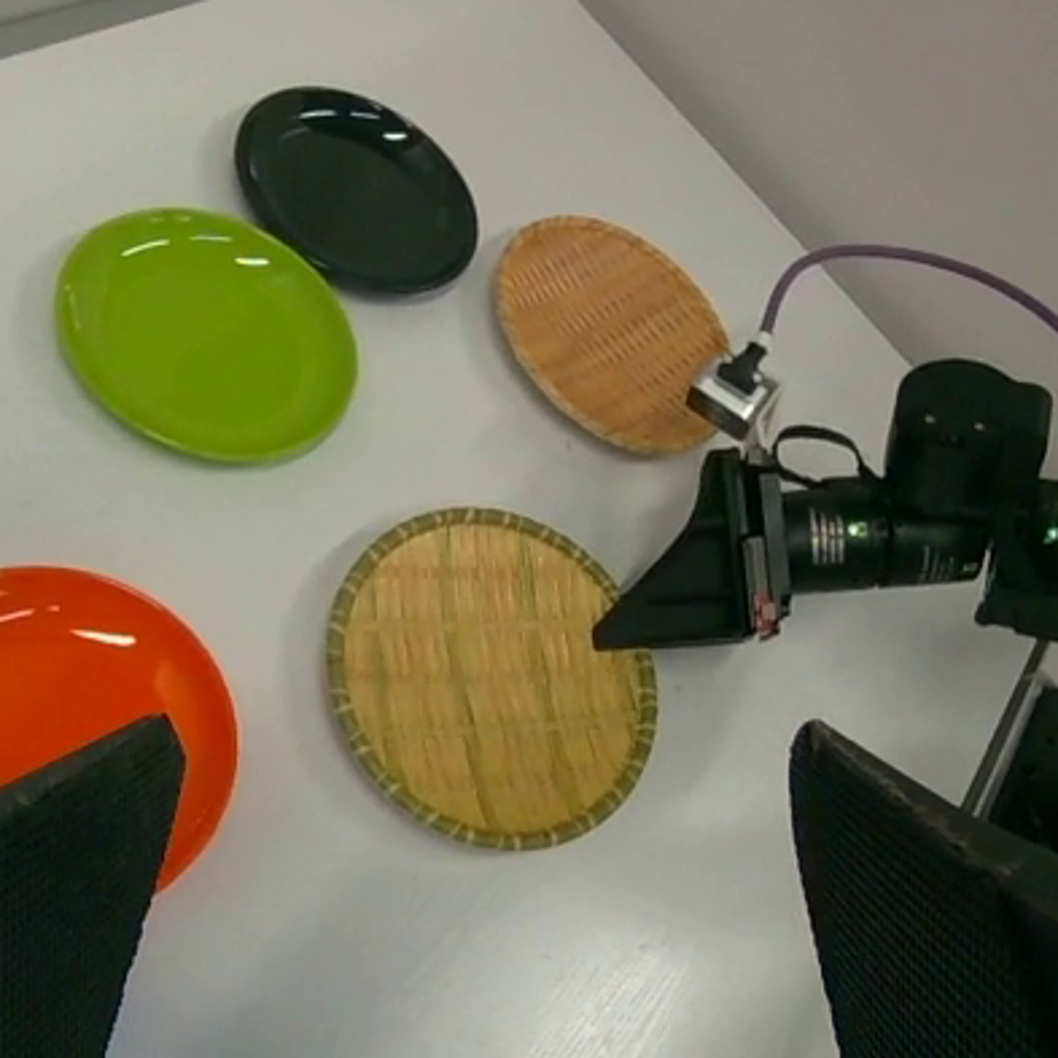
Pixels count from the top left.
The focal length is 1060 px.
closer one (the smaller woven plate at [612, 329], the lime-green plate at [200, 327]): The lime-green plate
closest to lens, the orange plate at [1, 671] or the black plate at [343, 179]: The orange plate
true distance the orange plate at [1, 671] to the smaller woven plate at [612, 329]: 16.8 inches
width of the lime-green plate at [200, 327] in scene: 5.9 inches
